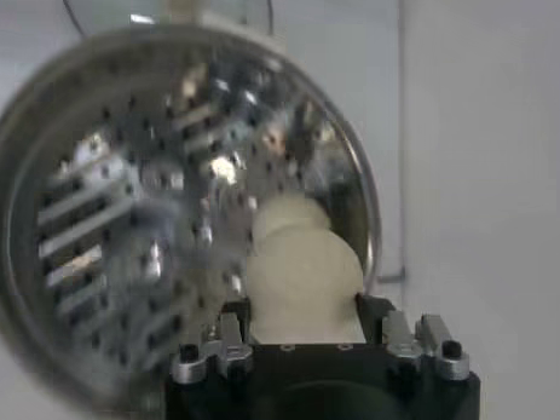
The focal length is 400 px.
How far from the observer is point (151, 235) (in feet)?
1.139

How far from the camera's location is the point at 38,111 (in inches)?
11.68

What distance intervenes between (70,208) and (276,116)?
0.666ft

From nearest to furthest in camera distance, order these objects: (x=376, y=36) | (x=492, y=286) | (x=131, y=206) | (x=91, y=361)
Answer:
(x=91, y=361) < (x=131, y=206) < (x=492, y=286) < (x=376, y=36)

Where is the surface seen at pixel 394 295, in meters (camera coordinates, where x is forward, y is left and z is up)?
(0.594, -0.173, -0.129)

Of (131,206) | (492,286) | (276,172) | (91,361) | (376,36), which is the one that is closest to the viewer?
(91,361)

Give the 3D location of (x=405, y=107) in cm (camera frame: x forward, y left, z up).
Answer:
(67.9, -21.5, 17.5)

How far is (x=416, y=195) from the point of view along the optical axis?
630mm

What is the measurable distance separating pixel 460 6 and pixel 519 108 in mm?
217

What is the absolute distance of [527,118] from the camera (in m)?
0.475

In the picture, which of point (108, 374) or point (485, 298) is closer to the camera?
point (108, 374)

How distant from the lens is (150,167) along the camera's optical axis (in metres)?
0.359

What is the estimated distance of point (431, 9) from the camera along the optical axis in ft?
2.171

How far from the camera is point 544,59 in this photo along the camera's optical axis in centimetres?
46.6

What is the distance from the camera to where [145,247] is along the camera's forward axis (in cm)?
34.3

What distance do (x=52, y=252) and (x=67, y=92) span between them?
0.126m

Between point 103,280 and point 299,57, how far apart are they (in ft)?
1.487

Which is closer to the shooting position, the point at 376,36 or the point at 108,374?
the point at 108,374

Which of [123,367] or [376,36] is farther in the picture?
[376,36]

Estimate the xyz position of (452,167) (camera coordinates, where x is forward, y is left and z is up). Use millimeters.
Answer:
(572, -251, 61)

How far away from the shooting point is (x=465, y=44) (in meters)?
0.583

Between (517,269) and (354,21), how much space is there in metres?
0.473

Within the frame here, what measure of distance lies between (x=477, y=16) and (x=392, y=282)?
407 millimetres
